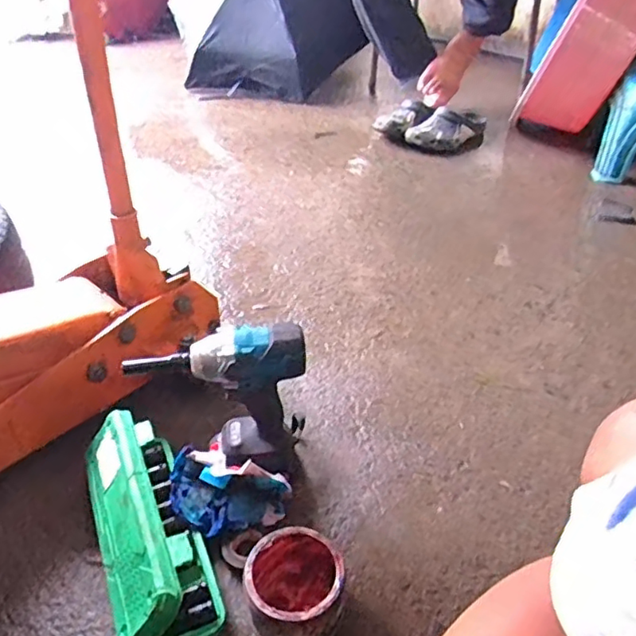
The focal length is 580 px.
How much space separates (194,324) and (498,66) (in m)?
1.848

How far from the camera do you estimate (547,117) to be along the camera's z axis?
1727 millimetres

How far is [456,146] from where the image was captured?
164.9cm

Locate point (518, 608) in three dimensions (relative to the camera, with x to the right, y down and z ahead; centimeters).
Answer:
(9.9, 14.3, 28.7)

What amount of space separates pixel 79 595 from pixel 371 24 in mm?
1624

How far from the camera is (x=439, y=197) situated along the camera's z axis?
1403 mm

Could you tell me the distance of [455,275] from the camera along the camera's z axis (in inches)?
45.62

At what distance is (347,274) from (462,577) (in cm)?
62.5

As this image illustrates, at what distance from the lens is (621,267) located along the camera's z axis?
116.8 cm

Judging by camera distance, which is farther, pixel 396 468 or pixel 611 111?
pixel 611 111

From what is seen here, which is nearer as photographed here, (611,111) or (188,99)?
(611,111)

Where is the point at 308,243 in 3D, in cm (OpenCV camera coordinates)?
(-2.1, -15.5, 123.1)

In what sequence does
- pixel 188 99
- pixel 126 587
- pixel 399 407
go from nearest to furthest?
1. pixel 126 587
2. pixel 399 407
3. pixel 188 99

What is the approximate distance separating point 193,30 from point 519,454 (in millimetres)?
1887

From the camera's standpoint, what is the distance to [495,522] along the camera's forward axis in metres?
0.721

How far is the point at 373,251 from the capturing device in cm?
121.0

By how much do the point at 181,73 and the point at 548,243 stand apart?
149.0 centimetres

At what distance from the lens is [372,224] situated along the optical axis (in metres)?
1.296

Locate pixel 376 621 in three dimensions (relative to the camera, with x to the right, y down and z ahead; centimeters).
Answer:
(6.3, 33.2, 63.0)

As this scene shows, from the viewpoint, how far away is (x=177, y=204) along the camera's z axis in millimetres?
1402

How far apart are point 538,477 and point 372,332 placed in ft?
1.180

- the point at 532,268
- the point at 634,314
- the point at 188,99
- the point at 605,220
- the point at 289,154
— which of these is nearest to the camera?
the point at 634,314

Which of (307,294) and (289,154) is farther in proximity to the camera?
(289,154)
